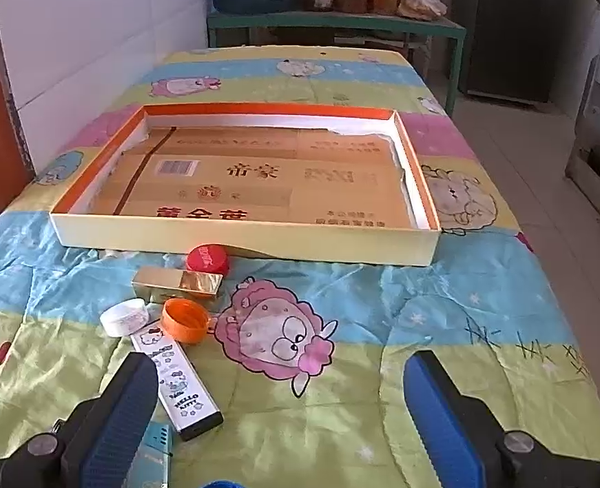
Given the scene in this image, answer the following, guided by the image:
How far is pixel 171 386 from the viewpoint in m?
0.213

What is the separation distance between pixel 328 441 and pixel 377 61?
73.1 cm

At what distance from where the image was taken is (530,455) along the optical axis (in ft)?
0.226

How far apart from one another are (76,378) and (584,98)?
2028mm

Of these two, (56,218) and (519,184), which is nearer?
(56,218)

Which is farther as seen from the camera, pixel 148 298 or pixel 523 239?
pixel 523 239

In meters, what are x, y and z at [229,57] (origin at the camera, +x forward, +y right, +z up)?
(0.771, -0.137, 0.368)

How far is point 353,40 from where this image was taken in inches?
73.90

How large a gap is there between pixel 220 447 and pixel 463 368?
0.491 feet

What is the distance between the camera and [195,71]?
69.3cm

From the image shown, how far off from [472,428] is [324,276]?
218mm

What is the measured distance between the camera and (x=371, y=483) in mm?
183

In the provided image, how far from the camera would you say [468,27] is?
196.7 centimetres

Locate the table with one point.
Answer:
[363,419]

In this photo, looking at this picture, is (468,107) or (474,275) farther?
(468,107)

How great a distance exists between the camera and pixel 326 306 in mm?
275

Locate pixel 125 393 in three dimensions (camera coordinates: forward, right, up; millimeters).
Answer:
(93, -43, -37)

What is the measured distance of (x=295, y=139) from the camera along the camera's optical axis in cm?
45.8
